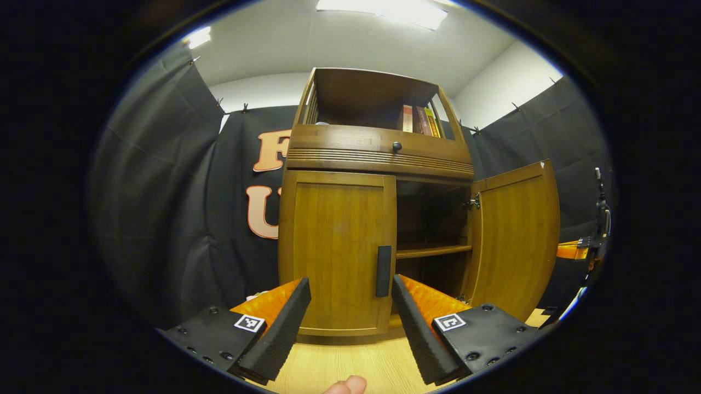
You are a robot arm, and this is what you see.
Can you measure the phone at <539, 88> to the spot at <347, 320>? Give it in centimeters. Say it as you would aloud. Not in the image
Estimate, in the real 3D scene, the distance from the spot at <385, 103> to the spot at <414, 198>. Give it in centimeters. Say it as you would aloud. Fifty-eight centimetres
Find a wooden shoe cabinet and give the pixel. <378, 153>
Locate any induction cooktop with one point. Not in frame
I want to know how far the spot at <477, 151> is from the camera. Give it in centimeters. Say it as you would aloud. One hundred ten centimetres
Find a shelf and give the pixel. <432, 250>
Who is nearer to the camera, the spot at <403, 250> or the black handle at <383, 271>? The black handle at <383, 271>
